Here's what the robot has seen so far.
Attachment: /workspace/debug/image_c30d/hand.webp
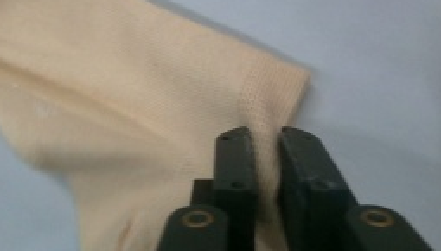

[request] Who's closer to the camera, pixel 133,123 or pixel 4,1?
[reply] Pixel 133,123
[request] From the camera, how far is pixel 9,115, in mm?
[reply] 141 mm
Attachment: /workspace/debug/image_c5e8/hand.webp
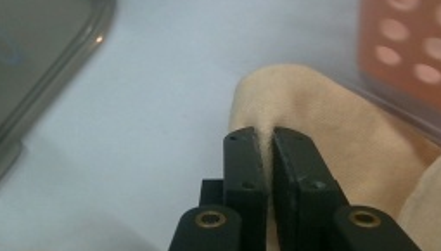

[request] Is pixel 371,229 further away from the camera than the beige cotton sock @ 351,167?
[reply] Nope
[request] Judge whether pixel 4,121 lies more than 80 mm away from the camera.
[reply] Yep
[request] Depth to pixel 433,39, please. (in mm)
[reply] 111 mm
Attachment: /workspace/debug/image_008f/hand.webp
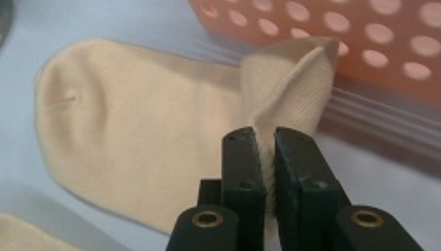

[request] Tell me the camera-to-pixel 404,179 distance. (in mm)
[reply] 141 mm
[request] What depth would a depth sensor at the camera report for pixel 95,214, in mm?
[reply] 169 mm
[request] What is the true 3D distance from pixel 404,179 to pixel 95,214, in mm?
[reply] 131 mm
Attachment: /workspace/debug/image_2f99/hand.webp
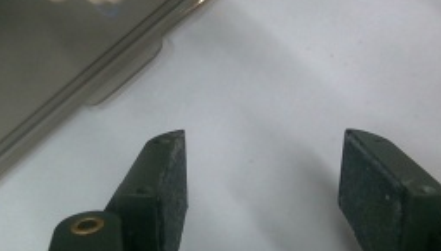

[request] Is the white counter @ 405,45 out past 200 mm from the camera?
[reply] Nope
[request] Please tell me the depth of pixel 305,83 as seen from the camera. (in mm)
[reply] 141 mm
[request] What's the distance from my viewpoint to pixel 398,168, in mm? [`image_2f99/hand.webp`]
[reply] 76 mm
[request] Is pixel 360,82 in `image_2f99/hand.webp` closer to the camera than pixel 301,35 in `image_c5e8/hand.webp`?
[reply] Yep
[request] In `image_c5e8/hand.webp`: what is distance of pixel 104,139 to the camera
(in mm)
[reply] 176 mm
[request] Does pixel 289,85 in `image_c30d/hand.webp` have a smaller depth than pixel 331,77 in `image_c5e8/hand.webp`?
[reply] Yep
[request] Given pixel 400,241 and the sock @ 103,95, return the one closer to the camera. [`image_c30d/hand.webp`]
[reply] Pixel 400,241
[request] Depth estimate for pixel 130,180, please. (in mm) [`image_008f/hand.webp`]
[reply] 171 mm
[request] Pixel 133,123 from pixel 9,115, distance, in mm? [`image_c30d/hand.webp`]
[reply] 58 mm
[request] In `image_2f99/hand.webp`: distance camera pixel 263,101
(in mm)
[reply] 143 mm
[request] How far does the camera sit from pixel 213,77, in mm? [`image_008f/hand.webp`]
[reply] 183 mm
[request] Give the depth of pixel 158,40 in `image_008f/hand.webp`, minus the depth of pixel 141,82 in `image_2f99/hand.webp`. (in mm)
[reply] 38 mm
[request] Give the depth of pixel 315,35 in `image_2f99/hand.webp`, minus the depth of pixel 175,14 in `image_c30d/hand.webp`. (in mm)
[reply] 21 mm
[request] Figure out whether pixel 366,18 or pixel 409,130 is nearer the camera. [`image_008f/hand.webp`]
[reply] Pixel 366,18
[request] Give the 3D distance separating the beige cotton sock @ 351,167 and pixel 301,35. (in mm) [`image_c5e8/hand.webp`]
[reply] 71 mm
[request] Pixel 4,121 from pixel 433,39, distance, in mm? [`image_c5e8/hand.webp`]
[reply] 193 mm
